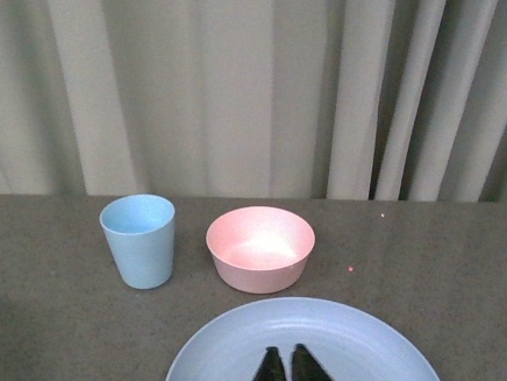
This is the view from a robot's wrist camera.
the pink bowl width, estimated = 111 millimeters.
